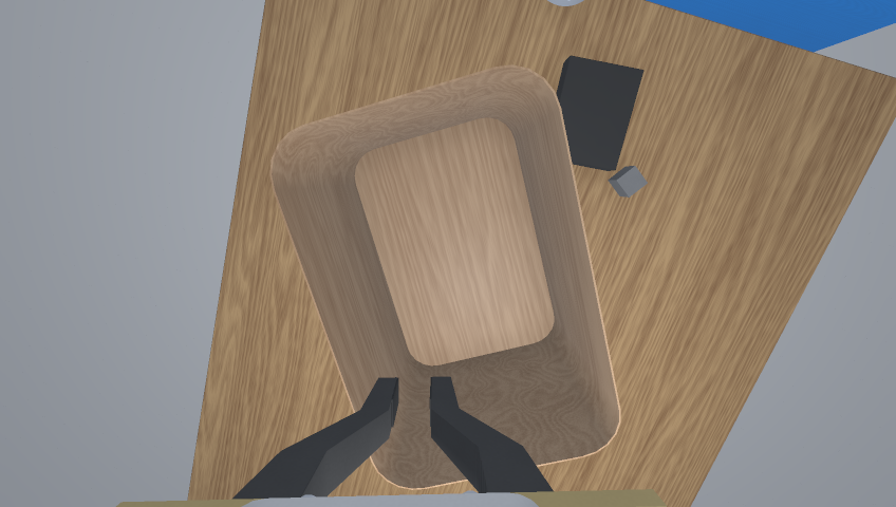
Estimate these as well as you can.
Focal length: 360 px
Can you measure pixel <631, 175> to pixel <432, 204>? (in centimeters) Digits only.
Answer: 28.3
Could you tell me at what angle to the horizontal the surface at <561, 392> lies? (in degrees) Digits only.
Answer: 90
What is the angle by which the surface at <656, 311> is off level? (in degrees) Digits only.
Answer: 0
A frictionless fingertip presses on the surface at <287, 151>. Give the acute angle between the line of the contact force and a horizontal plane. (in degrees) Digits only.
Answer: 0
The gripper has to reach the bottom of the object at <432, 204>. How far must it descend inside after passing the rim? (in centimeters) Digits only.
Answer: 24.2
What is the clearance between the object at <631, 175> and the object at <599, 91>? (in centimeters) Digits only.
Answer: 1.2
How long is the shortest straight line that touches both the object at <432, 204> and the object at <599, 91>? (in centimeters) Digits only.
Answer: 2.9
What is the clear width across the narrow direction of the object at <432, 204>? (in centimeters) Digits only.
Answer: 24.4
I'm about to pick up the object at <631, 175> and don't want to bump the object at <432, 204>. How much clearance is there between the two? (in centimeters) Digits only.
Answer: 11.7
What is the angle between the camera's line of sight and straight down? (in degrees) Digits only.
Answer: 12
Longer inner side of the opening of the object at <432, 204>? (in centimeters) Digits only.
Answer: 36.0
